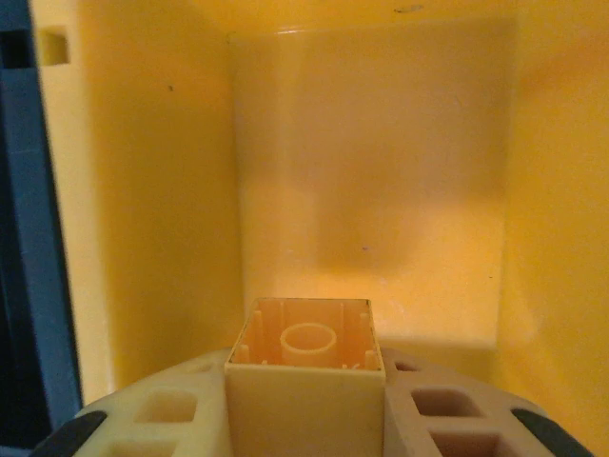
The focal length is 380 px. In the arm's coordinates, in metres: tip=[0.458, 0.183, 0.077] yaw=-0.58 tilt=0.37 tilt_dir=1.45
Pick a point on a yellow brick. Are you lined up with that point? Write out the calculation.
Yellow brick: at (304, 390)
Spot straight below the gripper: (306, 370)
Error right in the picture ≈ 0.003 m
Error up in the picture ≈ 0.008 m, after correcting for the viewing angle (in raw pixels, the point is below the landing spot)
Picture right, in the arm's axes = (cos(yaw), sin(yaw)) = (cos(-0.58), sin(-0.58)) = (0.836, -0.548)
Picture up, in the arm's axes = (-sin(yaw), cos(yaw)) = (0.548, 0.836)
Move = error right · picture right + error up · picture up = 0.003 · (0.836, -0.548) + 0.008 · (0.548, 0.836) = (0.007, 0.005) m
Goal = tip + move = (0.458, 0.183) + (0.007, 0.005) = (0.465, 0.188) m
Length of the move = √(0.007² + 0.005²) = 0.009 m
Lined up (within 0.02 m)? 0.009 < 0.02, so yes
